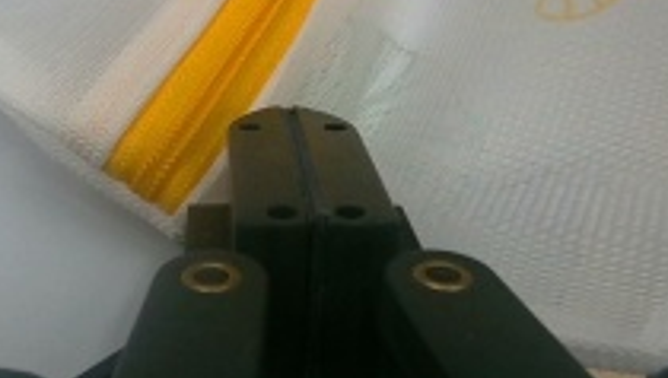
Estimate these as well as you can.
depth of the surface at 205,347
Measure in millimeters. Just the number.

62

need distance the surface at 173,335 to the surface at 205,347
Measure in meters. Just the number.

0.004

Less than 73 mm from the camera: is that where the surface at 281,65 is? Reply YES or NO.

NO.

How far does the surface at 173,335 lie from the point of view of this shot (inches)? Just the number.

2.5

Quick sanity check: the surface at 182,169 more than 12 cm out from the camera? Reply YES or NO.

NO.

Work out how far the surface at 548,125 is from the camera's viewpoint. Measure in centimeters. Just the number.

10.7

